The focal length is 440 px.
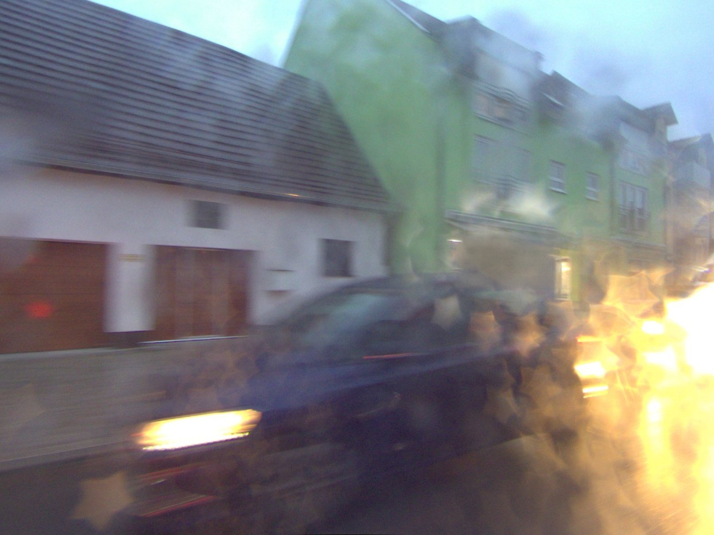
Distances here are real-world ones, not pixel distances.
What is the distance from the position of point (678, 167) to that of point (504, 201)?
17820 millimetres

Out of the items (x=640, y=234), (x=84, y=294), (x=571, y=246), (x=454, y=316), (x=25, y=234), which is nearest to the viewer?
(x=454, y=316)

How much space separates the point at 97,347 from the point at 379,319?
7.88 metres

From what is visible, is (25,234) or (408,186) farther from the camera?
(408,186)

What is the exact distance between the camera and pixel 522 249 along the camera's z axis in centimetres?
1561

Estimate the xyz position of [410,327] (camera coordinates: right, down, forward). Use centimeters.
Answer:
(44, 47, 359)

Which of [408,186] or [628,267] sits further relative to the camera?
[628,267]

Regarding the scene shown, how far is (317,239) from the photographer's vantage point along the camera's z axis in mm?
11902

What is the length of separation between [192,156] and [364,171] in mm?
5766

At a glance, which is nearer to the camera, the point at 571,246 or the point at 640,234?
the point at 571,246

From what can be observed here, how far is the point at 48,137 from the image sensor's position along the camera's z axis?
322 inches

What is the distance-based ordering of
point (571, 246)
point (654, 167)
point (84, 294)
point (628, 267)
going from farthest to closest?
point (654, 167) → point (628, 267) → point (571, 246) → point (84, 294)

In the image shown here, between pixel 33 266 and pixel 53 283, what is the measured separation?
1.52ft

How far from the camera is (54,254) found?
8.53 metres

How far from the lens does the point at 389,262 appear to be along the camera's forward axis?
45.1 ft

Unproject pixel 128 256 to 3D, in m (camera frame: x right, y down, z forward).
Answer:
(-4.75, -0.23, 9.08)

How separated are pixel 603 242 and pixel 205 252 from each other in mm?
16089

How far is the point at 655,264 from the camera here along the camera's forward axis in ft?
72.1

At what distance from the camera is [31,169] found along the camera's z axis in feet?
26.5

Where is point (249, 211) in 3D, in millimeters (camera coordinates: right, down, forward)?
(-2638, -1309, 10719)

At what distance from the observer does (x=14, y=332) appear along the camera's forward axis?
8147 mm

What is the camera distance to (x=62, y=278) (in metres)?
8.63

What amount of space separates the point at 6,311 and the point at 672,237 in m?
33.2
